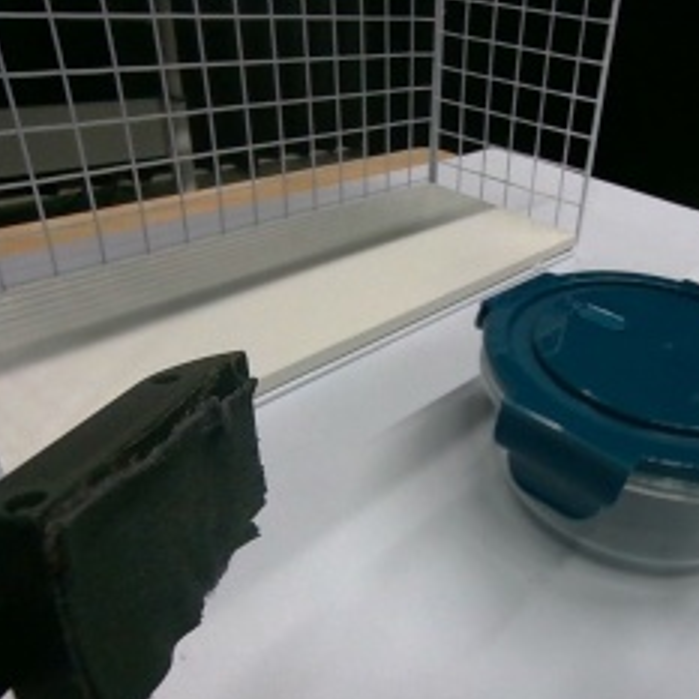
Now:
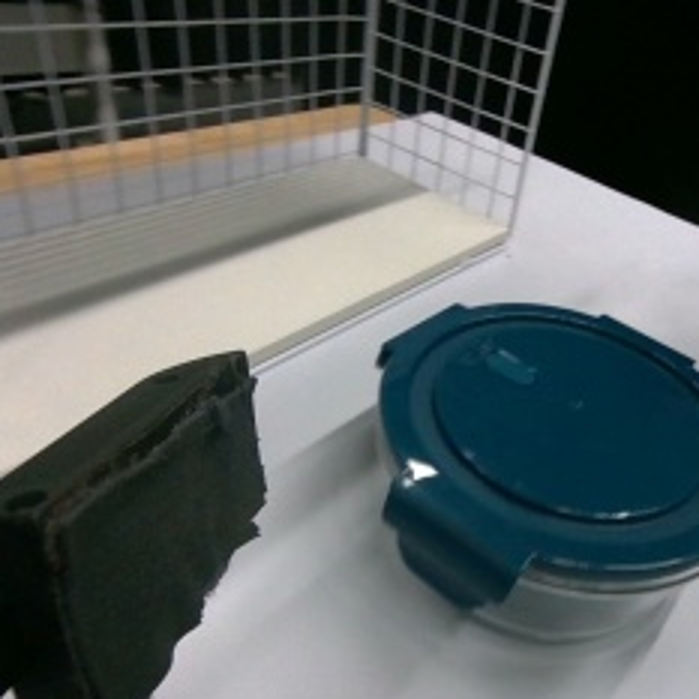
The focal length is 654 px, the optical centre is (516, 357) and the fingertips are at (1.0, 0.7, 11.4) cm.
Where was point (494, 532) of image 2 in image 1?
[601, 440]
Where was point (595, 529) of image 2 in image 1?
[697, 440]
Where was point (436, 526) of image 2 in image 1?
[546, 438]
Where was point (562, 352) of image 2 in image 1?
[650, 306]
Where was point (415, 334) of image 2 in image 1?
[509, 296]
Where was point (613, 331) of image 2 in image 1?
[696, 292]
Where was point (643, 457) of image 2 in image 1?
out of view
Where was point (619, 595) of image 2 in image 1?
out of view
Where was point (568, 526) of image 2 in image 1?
[671, 438]
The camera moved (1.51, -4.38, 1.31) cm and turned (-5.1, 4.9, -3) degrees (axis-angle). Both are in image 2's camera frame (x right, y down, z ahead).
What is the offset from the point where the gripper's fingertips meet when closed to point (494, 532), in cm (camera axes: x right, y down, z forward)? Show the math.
In image 1: (601, 440)
Lens distortion: small
Without the rotation = (601, 440) rotated by (5.1, -4.9, 3) degrees = (541, 384)
Disparity in y = 384 − 532 = -148 px
Pixels from centre = 384 − 357 = 27 px
Depth = (focal length × move down − pixels from centre × move ahead) / disparity = (654 × (-4.38) − 27 × 1.31) / (-148) = (-2864.52 − 35.37) / (-148) = -2899.89 / (-148) = 19.6 cm
Right of the camera = (x − centre x) × depth / focal length = (494 − 516) × 19.6 / 654 = -0.7 cm
Down from the camera = (y − centre y) × depth / focal length = (532 − 357) × 19.6 / 654 = 5.2 cm
Offset = (right, down, depth) − fingertips = (-0.7, 5.2, 19.6) − (1.0, 0.7, 11.4) = (-1.7, 4.5, 8.2) cm
Between the fingers? no
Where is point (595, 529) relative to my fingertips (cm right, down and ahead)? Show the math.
In image 1: (697, 440)
Lens distortion: small
Without the rotation = (697, 440) rotated by (5.1, -4.9, 3) degrees = (634, 388)
Disparity in y = 388 − 529 = -141 px
Pixels from centre = 388 − 357 = 31 px
Depth = (focal length × move down − pixels from centre × move ahead) / disparity = (654 × (-4.38) − 31 × 1.31) / (-141) = (-2864.52 − 40.61) / (-141) = -2905.13 / (-141) = 20.6 cm
Right of the camera = (x − centre x) × depth / focal length = (595 − 516) × 20.6 / 654 = 2.5 cm
Down from the camera = (y − centre y) × depth / focal length = (529 − 357) × 20.6 / 654 = 5.4 cm
Offset = (right, down, depth) − fingertips = (2.5, 5.4, 20.6) − (1.0, 0.7, 11.4) = (1.5, 4.7, 9.2) cm
Between the fingers? no
